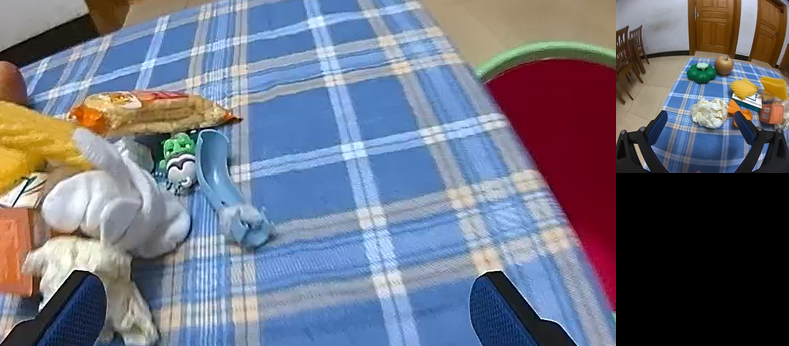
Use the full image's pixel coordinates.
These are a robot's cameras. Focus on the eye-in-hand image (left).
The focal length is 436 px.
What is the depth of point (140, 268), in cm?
21.6
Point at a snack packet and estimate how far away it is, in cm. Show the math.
Location: (153, 110)
Opposite edges: (151, 90), (154, 136)
Span in the image = sqrt((154 - 151)^2 + (136 - 90)^2) = 46 px
Real span ≈ 2.7 cm
Depth = focal length * real span / span in the image = 436 * 2.7 / 46 = 25.6 cm
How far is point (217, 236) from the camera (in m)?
0.223
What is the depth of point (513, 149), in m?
0.223
